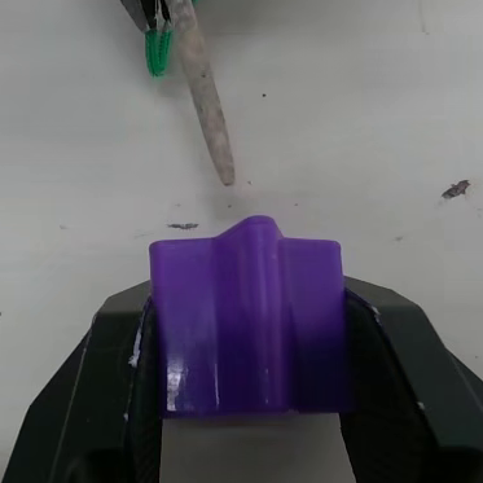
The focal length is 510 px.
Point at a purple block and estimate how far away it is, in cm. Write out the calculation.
Pixel: (249, 299)
Opposite edges: (243, 220), (256, 412)
Size in pixels = sqrt((256 - 243)^2 + (412 - 220)^2) = 192 px
Actual size: about 2.9 cm
Depth = focal length * actual size / size in pixels = 510 * 2.9 / 192 = 7.7 cm
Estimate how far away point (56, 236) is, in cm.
10.7
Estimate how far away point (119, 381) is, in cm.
6.4
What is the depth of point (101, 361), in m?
0.07
